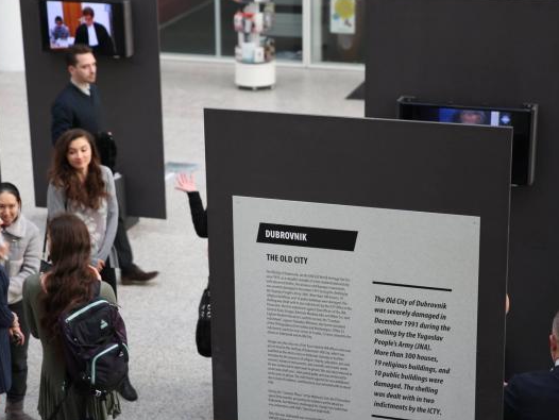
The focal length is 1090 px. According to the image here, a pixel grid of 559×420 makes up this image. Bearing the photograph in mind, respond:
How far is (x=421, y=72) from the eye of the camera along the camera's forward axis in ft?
19.9

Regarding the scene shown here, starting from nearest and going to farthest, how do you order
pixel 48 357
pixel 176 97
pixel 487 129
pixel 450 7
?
pixel 487 129 < pixel 48 357 < pixel 450 7 < pixel 176 97

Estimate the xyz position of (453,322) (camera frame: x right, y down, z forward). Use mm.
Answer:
(619, 401, 3892)

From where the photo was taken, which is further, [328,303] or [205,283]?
[205,283]

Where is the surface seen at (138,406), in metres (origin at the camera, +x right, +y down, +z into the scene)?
(-0.85, 1.18, 6.53)

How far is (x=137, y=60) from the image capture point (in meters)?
9.04

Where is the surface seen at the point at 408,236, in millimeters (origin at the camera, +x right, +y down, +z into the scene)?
(457, 94, 3861)

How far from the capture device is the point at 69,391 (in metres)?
4.83

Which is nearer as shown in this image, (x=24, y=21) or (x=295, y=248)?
(x=295, y=248)

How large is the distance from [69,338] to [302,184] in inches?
53.2

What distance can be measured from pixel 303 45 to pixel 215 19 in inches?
57.8

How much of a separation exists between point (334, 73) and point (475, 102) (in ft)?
31.6

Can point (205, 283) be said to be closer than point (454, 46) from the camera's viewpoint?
No

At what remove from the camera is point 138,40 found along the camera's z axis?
8.96m

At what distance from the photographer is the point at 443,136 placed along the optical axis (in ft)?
12.2

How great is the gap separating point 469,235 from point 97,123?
4.75 meters

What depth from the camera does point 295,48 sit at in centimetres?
1614

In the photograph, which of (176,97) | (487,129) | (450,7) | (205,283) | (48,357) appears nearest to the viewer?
(487,129)

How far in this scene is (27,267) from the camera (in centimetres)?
592

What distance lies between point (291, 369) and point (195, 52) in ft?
42.2

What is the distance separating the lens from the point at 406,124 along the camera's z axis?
12.3 ft

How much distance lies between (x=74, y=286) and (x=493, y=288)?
1.84 meters

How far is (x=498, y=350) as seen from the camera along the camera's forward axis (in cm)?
388
